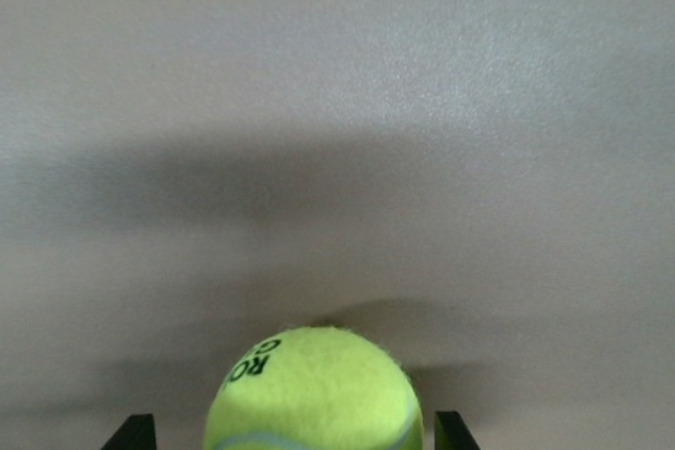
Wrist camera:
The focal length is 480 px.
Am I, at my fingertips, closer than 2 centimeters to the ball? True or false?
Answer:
false
